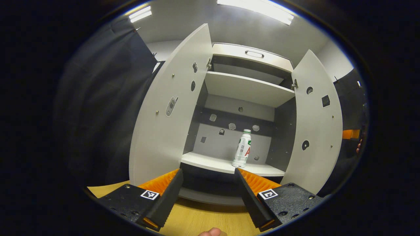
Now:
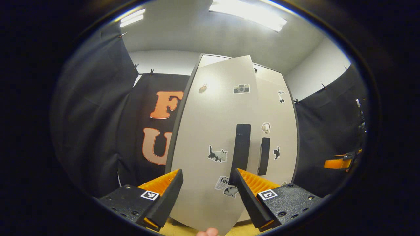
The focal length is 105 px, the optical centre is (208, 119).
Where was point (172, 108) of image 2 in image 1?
hidden
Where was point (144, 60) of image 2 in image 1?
[162, 50]
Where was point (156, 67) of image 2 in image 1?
hidden
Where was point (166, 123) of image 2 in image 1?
hidden
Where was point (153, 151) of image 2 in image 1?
hidden
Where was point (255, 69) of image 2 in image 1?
[262, 55]
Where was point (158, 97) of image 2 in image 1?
hidden
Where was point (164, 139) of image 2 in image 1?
hidden
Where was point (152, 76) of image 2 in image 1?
hidden
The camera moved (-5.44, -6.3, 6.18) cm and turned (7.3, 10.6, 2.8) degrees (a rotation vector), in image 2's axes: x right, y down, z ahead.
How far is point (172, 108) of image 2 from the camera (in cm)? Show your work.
Same point in image 1: hidden, so can't triangulate
Depth ≈ 83.3 cm
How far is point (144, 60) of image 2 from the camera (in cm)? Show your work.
Same point in image 1: (162, 50)
Lens distortion: too large to triangulate
Depth ≈ 146.4 cm
